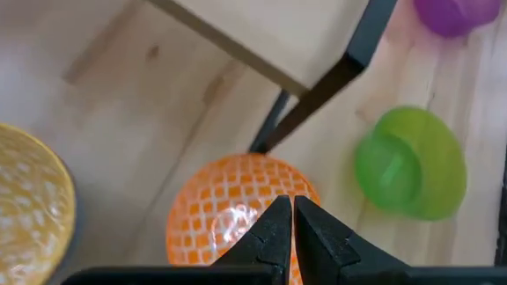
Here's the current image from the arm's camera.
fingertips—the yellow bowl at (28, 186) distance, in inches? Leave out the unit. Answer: 7.8
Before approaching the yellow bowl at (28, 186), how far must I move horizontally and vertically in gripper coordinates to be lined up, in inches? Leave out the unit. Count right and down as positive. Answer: (-7.0, 1.2)
